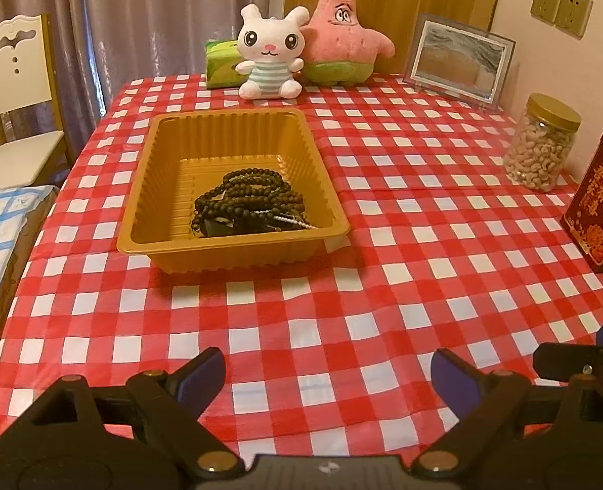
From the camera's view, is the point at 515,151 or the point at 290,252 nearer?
the point at 290,252

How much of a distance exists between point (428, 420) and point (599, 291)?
1.000ft

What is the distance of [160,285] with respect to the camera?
35.4 cm

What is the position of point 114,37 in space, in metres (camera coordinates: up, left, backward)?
(0.904, 0.828, -1.311)

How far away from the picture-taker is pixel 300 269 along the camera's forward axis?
379mm

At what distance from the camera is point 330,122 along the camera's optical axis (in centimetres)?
61.0

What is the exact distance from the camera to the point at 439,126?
63.2 cm

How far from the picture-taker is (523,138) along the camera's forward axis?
1.597 ft

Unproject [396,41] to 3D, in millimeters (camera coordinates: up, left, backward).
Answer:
(467, -208, -753)

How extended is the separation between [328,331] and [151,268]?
0.19m

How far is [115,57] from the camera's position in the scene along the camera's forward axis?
137.9 centimetres

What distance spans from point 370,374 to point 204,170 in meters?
0.35

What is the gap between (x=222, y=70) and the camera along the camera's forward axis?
0.67m

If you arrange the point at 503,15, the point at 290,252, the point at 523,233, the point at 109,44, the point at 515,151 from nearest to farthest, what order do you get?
the point at 290,252 < the point at 523,233 < the point at 515,151 < the point at 503,15 < the point at 109,44

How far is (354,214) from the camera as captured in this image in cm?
44.1

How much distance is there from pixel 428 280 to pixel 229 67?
0.55 metres

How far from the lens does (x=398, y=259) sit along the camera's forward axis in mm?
394

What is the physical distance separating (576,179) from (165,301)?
2.221 ft

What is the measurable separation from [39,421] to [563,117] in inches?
24.03

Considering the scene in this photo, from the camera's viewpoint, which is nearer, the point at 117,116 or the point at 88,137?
the point at 117,116

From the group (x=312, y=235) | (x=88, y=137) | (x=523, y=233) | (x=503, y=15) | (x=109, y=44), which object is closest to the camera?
(x=312, y=235)

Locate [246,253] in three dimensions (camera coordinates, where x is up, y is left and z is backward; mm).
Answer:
(-8, 52, -349)

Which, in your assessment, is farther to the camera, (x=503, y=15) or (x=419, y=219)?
(x=503, y=15)
